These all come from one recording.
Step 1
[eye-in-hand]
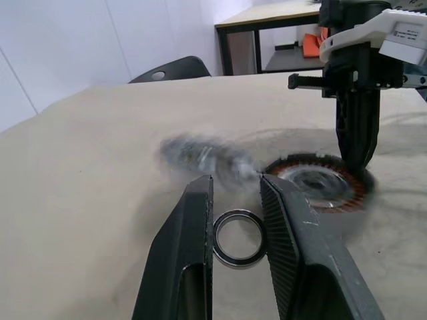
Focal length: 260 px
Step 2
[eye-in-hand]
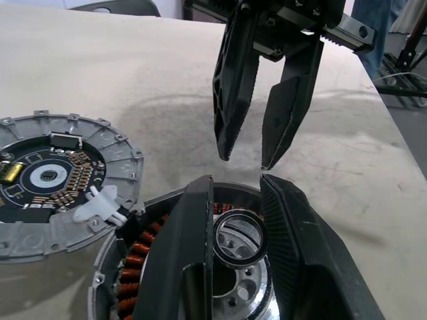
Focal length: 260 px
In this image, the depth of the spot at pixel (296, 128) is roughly 12.7 centimeters.
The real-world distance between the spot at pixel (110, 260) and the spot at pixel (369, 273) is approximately 12.1 centimeters.
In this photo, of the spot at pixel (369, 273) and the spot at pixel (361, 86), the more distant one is the spot at pixel (361, 86).
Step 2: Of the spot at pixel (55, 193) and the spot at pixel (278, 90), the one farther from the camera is the spot at pixel (278, 90).
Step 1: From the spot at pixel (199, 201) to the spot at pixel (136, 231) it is 18.3 centimeters.
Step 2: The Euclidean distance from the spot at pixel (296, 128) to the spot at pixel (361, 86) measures 23.7 centimeters.
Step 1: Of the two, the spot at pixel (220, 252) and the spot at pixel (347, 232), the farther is the spot at pixel (347, 232).
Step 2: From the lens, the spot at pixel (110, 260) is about 10.0 centimeters away.
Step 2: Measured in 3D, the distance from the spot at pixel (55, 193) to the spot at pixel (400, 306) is 16.1 centimeters.
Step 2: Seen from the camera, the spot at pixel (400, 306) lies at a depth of 11.6 centimeters.
